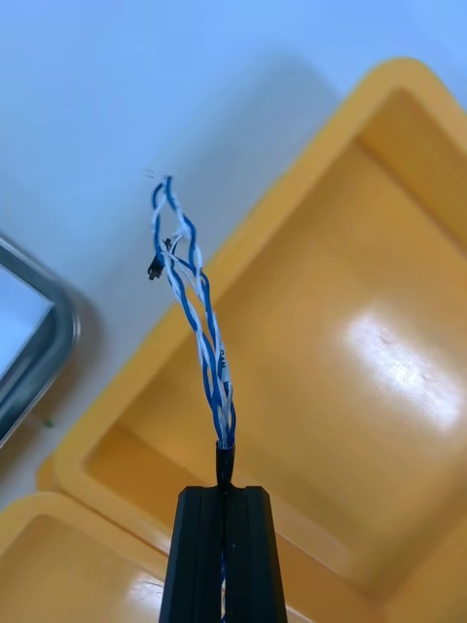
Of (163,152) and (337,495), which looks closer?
(163,152)

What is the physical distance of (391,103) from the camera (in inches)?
8.59

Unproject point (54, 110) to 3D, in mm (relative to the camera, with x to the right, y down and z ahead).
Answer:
(-109, -129, 244)

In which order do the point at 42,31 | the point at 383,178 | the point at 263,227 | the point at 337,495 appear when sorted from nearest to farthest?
the point at 263,227 → the point at 42,31 → the point at 383,178 → the point at 337,495

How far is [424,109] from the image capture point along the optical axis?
0.209 meters

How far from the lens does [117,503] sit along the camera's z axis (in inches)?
8.79

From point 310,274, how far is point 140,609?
304 mm

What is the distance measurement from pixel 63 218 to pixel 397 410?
29.0cm

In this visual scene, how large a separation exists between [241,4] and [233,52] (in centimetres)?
2.9

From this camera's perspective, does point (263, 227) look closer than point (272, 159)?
Yes

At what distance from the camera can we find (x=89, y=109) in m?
0.246

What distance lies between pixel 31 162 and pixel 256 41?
0.550 feet

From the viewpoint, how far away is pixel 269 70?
0.255m

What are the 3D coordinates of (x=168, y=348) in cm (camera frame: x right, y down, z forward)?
(-3.1, 2.0, 21.2)

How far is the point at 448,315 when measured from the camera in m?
0.300

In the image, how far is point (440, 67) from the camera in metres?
0.269

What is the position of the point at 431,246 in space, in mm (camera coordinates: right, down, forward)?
(156, -49, 289)

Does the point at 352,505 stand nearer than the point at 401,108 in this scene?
No

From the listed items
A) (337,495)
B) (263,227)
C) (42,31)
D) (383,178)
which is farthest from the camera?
(337,495)

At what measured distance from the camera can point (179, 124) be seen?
0.833 ft

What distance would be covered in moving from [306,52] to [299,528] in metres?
0.359

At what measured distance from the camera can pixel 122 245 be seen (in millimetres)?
263

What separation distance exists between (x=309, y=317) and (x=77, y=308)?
6.57 inches
